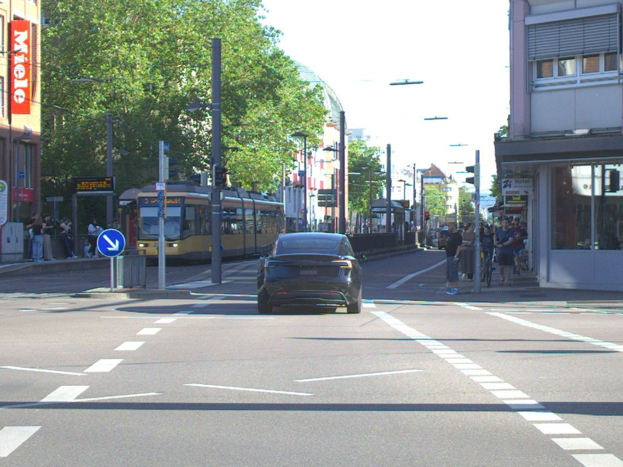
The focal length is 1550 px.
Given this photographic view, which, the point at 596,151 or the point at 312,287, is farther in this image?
the point at 596,151

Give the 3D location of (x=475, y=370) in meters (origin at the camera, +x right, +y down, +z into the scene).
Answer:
(1.67, 1.40, 15.83)

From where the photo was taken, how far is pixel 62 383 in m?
15.0

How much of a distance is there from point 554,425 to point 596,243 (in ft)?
117

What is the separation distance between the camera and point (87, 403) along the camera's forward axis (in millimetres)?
12984

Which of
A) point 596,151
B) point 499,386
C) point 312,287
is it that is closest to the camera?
point 499,386

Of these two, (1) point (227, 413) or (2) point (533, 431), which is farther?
(1) point (227, 413)

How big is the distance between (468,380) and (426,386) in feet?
2.51

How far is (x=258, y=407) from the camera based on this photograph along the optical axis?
12535 millimetres

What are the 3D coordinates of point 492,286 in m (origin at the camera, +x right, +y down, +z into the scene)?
(4.44, 1.29, 37.85)

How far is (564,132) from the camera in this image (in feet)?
125

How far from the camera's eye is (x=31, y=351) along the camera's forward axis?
19436mm

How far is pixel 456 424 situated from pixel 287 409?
5.58 ft

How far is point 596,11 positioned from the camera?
37.5 meters

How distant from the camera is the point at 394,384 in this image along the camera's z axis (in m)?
14.5

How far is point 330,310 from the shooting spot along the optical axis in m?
26.3

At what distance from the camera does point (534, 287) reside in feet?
140

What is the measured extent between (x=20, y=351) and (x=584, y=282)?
2182 cm

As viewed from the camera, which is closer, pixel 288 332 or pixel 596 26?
pixel 288 332

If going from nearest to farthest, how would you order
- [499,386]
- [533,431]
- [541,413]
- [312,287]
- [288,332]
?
1. [533,431]
2. [541,413]
3. [499,386]
4. [288,332]
5. [312,287]

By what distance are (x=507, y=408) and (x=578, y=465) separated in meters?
2.92

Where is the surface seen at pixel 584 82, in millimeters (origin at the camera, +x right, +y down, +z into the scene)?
(6706, -3686, 37917)

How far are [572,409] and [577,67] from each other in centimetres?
3137
